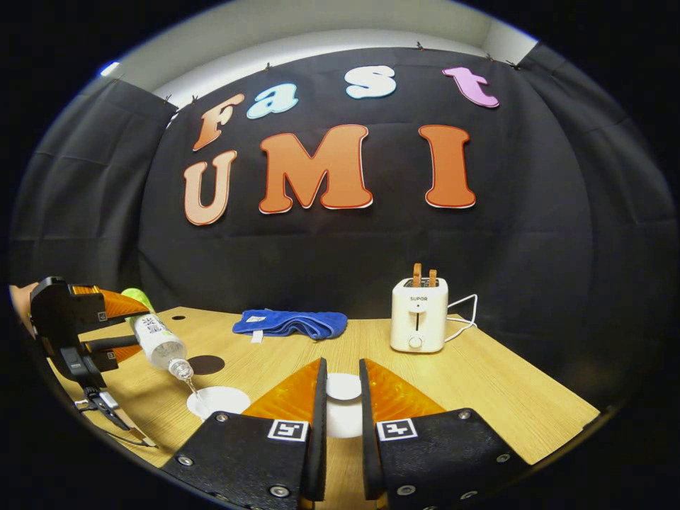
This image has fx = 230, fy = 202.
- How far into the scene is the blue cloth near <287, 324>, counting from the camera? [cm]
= 59.0
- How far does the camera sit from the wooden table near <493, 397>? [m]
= 0.211
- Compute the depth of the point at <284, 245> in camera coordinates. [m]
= 0.690
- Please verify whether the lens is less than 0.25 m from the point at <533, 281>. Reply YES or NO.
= NO.
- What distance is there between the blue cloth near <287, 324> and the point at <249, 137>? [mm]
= 759
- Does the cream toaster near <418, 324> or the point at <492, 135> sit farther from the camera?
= point at <492, 135>
